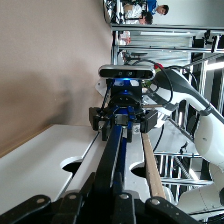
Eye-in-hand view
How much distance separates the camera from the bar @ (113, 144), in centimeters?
18.5 cm
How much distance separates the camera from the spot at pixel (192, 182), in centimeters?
139.7 cm
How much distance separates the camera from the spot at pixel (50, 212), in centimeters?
10.9 cm
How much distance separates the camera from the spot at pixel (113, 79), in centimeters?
36.1 cm
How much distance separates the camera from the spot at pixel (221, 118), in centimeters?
50.3 cm
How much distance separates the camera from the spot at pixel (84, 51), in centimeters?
64.2 cm
